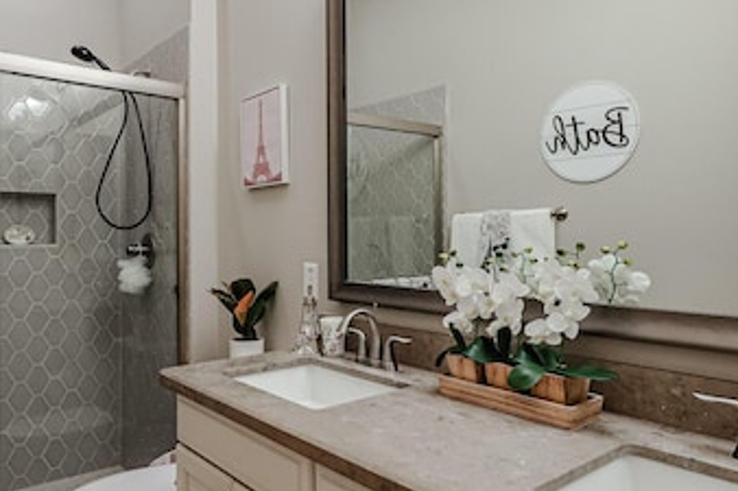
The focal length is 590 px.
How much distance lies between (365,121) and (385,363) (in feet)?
2.28

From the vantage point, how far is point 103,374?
8.13ft

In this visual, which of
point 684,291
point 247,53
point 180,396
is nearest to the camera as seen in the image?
point 684,291

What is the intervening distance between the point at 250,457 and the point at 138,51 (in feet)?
7.51

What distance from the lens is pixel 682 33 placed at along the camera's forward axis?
1140 millimetres

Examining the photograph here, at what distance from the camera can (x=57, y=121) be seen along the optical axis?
226cm

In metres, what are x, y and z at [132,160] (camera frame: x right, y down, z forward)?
(-1.03, -0.37, 2.44)

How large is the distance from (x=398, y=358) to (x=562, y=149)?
27.4 inches

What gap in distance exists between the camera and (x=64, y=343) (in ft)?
7.89

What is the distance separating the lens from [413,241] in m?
1.60

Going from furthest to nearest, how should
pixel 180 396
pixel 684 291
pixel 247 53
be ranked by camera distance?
pixel 247 53 → pixel 180 396 → pixel 684 291

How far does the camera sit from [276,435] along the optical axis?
3.66 feet

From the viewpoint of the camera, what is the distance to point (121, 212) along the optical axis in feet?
8.05

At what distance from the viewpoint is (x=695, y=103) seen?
1.12 m

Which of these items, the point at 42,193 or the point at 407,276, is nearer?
the point at 407,276

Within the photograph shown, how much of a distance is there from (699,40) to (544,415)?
73 cm

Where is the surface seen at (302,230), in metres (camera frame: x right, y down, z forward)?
(-0.23, -0.05, 1.96)

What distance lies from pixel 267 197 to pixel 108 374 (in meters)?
1.13

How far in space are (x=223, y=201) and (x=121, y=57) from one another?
4.13ft

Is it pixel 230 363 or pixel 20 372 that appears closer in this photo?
pixel 230 363

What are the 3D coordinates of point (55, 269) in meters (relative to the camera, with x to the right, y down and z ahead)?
(-1.34, 0.10, 2.38)

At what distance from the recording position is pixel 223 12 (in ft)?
7.67

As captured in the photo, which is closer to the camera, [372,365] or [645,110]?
[645,110]
